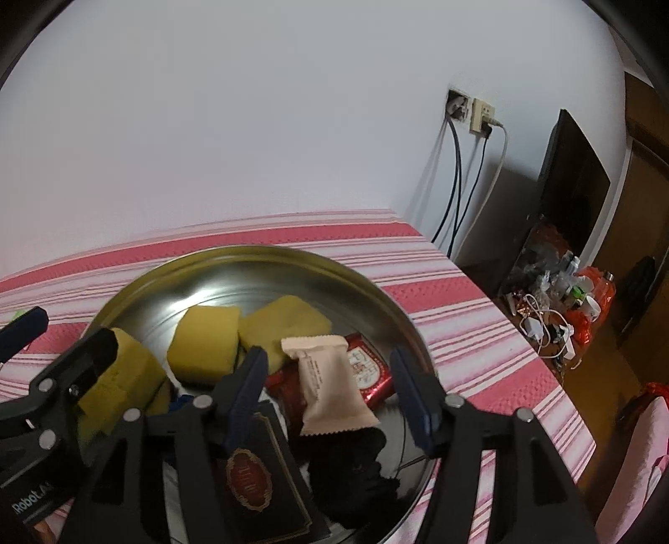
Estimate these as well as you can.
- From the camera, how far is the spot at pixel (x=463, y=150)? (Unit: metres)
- 0.499 meters
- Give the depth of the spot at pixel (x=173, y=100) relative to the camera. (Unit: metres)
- 0.264 meters
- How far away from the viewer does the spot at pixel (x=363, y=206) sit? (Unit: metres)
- 0.520 meters
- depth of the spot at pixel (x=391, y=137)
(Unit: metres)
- 0.436 meters
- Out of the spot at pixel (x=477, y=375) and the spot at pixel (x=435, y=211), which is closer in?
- The spot at pixel (x=477, y=375)
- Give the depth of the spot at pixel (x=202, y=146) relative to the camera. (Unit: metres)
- 0.335 meters
